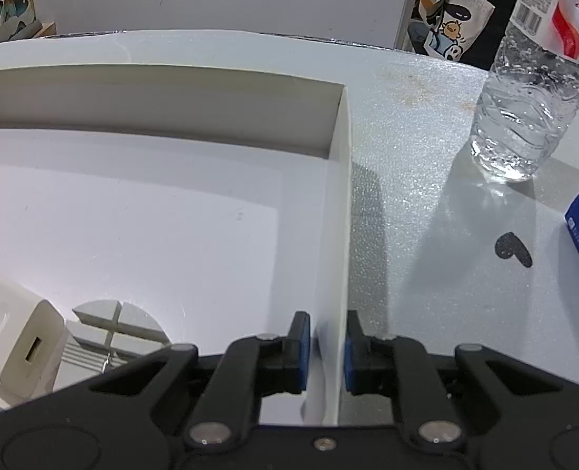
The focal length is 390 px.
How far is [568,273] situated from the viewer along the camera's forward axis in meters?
0.204

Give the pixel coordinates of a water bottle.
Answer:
[547,69]

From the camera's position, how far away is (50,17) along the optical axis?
0.922 metres

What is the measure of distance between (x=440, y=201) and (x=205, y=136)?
161 mm

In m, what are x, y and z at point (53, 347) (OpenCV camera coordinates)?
(-0.112, 0.053, 0.154)

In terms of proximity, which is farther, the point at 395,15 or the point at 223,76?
the point at 395,15

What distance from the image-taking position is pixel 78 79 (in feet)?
0.757

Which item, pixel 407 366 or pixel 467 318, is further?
pixel 467 318

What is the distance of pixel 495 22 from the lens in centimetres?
79.0

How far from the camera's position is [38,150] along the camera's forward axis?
0.240 m

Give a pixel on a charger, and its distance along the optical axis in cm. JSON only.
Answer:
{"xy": [2, 332], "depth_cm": 13.1}

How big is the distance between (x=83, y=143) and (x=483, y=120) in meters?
0.283

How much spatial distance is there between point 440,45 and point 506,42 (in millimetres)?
840

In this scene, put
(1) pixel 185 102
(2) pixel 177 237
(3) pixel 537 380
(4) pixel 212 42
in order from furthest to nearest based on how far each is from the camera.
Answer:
(4) pixel 212 42
(1) pixel 185 102
(2) pixel 177 237
(3) pixel 537 380

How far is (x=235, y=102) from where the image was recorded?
234 mm

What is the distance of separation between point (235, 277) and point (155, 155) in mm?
107

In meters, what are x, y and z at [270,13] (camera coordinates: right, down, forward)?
(-0.062, -0.589, 0.931)

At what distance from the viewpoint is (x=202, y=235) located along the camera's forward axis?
206 millimetres

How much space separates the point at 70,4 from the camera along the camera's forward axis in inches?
35.34
